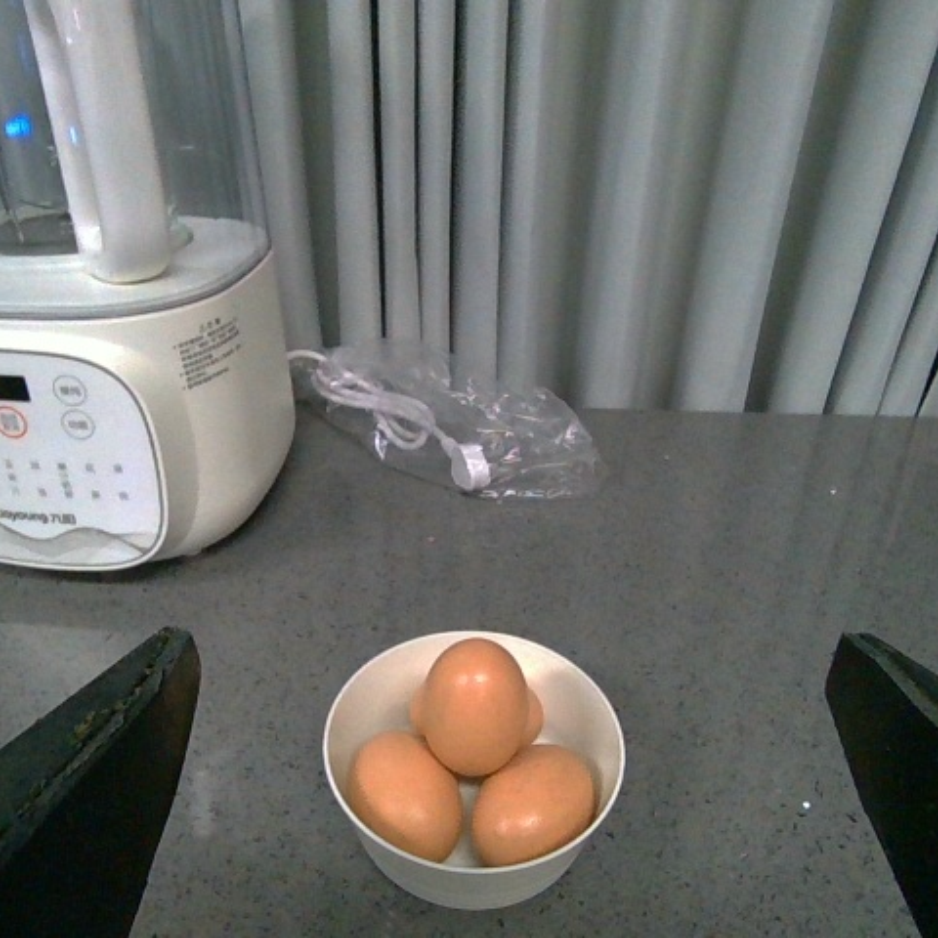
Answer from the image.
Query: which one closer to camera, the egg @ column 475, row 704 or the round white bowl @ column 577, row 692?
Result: The egg.
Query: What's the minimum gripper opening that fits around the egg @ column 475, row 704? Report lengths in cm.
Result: 4.8 cm.
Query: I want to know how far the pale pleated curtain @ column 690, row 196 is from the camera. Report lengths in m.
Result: 0.612 m.
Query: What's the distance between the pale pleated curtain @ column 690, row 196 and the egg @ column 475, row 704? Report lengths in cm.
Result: 48.1 cm.
